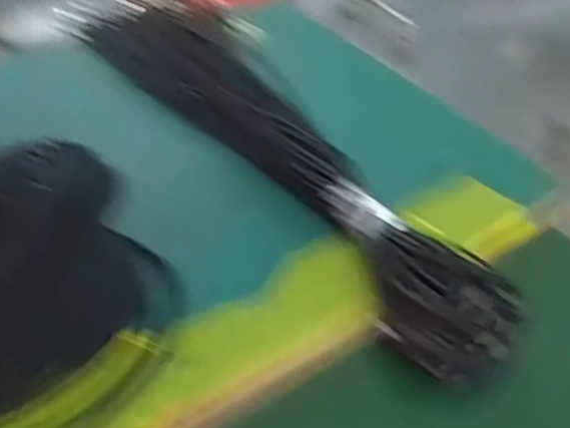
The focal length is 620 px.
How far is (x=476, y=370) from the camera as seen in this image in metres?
0.487

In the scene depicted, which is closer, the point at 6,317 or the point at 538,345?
the point at 6,317

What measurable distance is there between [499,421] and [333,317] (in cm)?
27.0

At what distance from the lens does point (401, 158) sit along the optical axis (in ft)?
3.393

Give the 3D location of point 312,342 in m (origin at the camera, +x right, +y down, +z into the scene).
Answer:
(0.023, 0.106, 0.510)

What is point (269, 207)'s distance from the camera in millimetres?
901

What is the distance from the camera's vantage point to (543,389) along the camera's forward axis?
0.648 metres

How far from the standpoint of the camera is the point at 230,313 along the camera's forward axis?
19.97 inches

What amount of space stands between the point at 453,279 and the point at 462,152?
0.552 m

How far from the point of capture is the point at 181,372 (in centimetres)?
47.6

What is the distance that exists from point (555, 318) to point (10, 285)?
0.537 metres

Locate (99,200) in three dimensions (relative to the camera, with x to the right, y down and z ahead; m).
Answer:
(-0.138, -0.009, 0.480)

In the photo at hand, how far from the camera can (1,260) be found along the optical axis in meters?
0.430

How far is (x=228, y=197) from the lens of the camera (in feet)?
2.931

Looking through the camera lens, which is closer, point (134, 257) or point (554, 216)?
point (134, 257)

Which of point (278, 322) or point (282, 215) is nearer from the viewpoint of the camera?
point (278, 322)

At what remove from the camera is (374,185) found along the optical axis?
1049mm

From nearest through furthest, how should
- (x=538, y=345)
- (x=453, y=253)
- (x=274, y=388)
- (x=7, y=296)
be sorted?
(x=7, y=296)
(x=274, y=388)
(x=453, y=253)
(x=538, y=345)

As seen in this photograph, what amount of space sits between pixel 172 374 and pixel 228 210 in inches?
17.22

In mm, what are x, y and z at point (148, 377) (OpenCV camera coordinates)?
(-101, 122, 470)

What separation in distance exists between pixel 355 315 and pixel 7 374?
271 mm

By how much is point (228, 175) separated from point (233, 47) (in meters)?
0.189

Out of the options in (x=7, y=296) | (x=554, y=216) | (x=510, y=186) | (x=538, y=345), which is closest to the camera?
(x=7, y=296)
